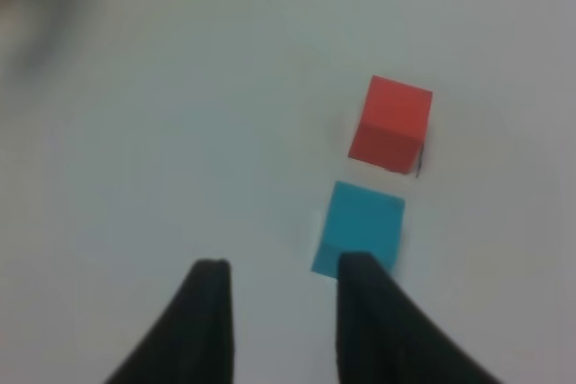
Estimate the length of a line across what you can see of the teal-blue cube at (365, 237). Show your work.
True size ~ 4.1 cm
Opposite edges: (323, 225), (398, 246)
Size in the image = sqrt((398 - 323)**2 + (246 - 225)**2) = 78 px
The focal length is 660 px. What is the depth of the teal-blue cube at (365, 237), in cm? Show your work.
Distance from the camera = focal length * true size / size in the image = 660 * 4.1 / 78 = 34.7 cm
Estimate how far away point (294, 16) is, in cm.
51.4
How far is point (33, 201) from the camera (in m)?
0.393
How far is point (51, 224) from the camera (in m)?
0.384
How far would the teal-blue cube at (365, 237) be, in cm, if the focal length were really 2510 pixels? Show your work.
Distance from the camera = focal length * true size / size in the image = 2510 * 4.1 / 78 = 131.9 cm
